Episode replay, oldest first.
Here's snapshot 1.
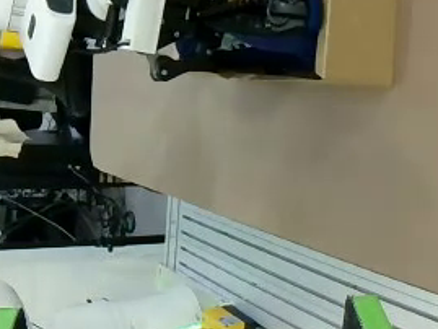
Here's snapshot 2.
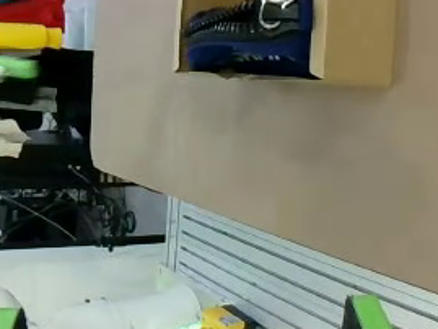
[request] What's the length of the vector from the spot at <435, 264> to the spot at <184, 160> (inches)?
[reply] around 16.7 inches
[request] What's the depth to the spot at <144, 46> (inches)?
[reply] around 35.6 inches
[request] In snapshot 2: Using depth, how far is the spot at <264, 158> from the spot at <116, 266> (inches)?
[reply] around 28.9 inches
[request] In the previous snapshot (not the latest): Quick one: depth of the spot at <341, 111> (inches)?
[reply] around 21.8 inches
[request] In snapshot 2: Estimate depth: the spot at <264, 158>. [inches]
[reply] around 25.9 inches
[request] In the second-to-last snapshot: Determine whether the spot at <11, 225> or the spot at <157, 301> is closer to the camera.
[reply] the spot at <157, 301>
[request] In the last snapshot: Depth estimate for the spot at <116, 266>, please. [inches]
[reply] around 51.0 inches
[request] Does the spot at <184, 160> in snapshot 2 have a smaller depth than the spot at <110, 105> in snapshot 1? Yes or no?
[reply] yes
